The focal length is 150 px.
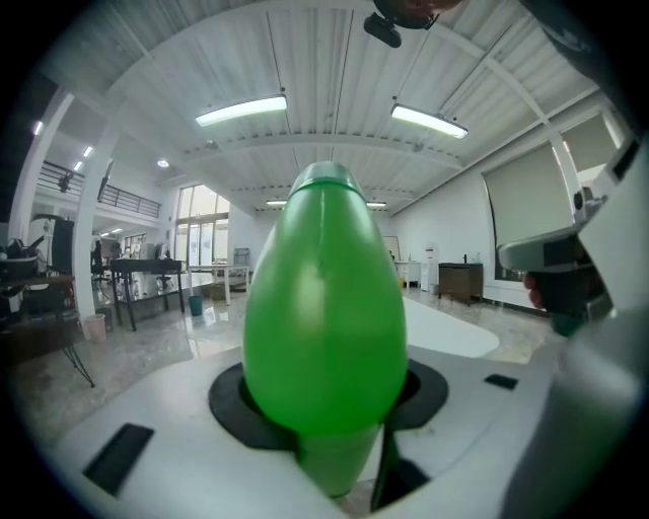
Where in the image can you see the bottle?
(325, 323)

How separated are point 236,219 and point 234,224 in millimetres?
219

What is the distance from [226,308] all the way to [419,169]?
16.844ft

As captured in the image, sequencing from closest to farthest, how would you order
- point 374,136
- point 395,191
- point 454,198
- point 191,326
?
point 191,326 → point 374,136 → point 454,198 → point 395,191

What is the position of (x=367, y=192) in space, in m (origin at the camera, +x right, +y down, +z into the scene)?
(1.244, -2.059, 4.343)

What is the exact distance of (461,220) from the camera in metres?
2.904

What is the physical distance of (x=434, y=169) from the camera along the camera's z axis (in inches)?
114.63

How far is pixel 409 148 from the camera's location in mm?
2235

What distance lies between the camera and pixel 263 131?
2.007 meters

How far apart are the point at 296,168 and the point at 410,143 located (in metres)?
2.464

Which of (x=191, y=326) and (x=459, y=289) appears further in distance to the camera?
(x=459, y=289)

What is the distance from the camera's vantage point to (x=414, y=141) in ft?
7.101

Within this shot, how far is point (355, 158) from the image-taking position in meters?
2.875

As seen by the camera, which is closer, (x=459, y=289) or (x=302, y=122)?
(x=302, y=122)

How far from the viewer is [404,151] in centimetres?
224.1

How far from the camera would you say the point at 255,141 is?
6.936 feet

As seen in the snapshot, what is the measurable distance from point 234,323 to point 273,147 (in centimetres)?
289.9

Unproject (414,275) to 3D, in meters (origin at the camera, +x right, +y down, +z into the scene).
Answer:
(2.892, 0.506, 4.649)
